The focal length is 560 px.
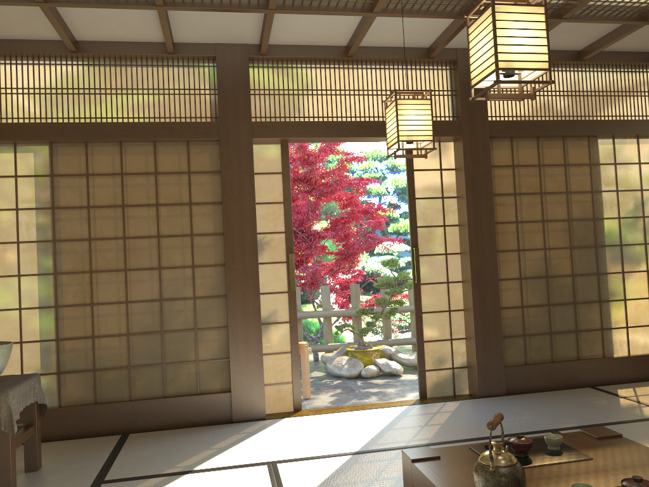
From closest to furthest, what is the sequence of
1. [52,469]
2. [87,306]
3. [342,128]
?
[52,469]
[87,306]
[342,128]

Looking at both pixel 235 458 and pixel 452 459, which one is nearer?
pixel 452 459

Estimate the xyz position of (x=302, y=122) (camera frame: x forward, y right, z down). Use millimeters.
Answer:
(4579, -178, -989)

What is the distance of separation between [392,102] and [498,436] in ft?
7.39

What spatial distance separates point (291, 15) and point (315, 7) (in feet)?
1.01

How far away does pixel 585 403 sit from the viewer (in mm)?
4371

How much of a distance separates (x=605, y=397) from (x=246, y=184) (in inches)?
132

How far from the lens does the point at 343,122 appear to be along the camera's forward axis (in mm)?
4641

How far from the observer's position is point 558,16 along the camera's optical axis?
163 inches

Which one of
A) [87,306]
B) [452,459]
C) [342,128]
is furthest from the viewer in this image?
[342,128]

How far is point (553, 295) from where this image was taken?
5006mm

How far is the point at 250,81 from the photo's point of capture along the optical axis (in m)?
4.61

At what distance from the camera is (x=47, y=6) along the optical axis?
3.54m

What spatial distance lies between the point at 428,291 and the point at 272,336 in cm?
141

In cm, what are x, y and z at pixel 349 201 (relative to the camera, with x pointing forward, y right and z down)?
(828, 37, -61)

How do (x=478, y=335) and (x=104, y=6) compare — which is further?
(x=478, y=335)

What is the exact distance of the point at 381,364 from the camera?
6.35m

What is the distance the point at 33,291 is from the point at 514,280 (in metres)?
3.93

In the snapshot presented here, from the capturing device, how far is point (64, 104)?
14.2ft

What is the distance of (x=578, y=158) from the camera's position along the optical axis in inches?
201

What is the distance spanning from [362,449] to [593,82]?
12.9 ft

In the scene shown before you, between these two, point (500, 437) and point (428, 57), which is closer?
point (500, 437)

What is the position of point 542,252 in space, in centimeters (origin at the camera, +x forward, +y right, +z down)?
(501, 194, 8)
